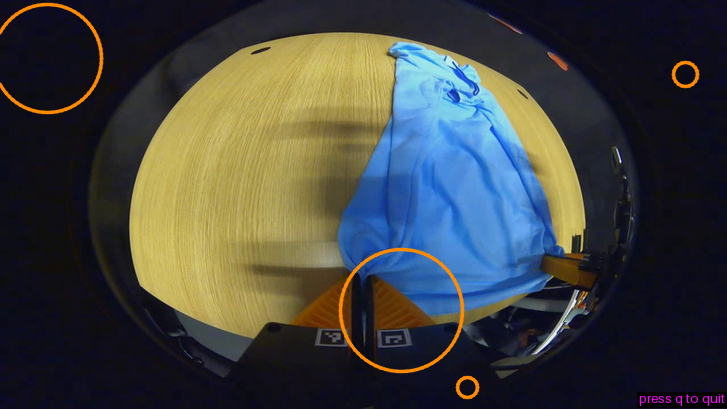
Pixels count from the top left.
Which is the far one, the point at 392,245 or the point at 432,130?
the point at 432,130
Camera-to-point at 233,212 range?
14.3 cm
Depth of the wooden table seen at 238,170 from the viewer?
15.1 cm
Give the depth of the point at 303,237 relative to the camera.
14.8 cm
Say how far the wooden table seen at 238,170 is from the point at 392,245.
17.1 cm
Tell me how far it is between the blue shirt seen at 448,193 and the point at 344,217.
10.3 cm
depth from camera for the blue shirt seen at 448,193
16.3 cm
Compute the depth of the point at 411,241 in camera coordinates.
15.0 cm
